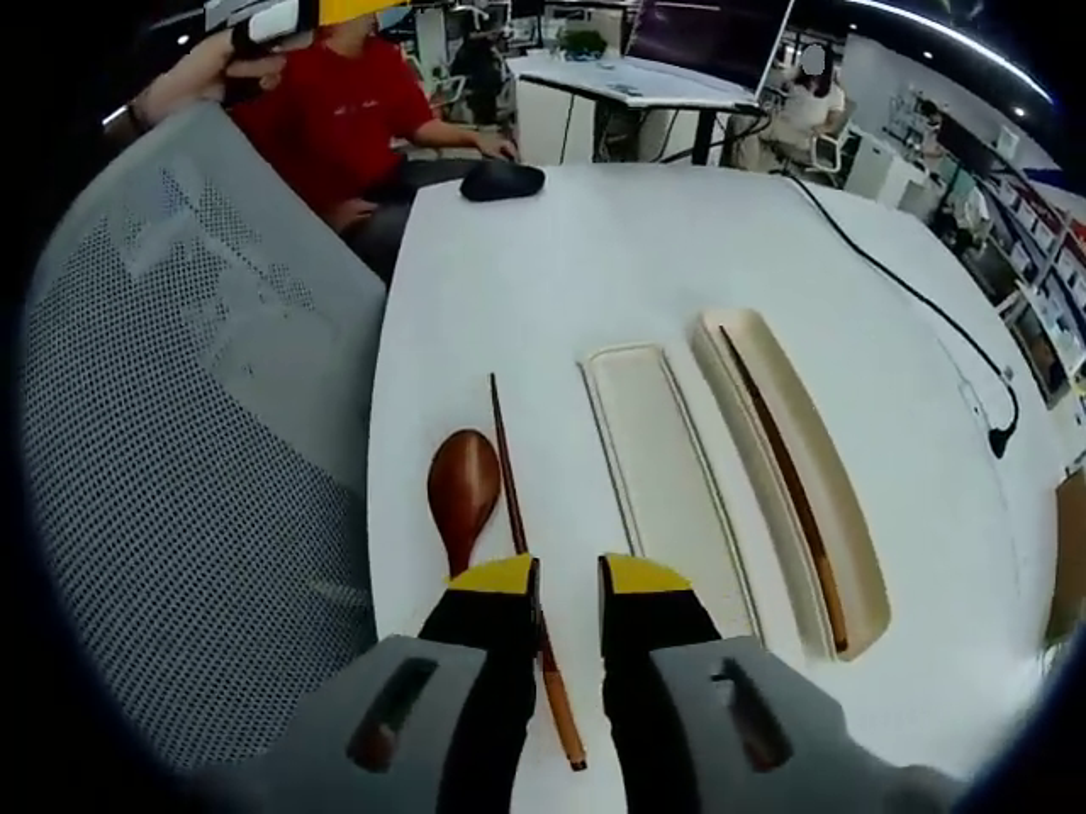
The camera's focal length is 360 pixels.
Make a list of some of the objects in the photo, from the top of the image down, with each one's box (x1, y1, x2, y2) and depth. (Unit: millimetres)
black computer mouse: [460, 161, 545, 202]; 350 mm
brown wooden chopstick: [719, 326, 848, 653]; 170 mm
beige case lid: [582, 344, 760, 638]; 181 mm
brown wooden spoon: [428, 429, 501, 578]; 180 mm

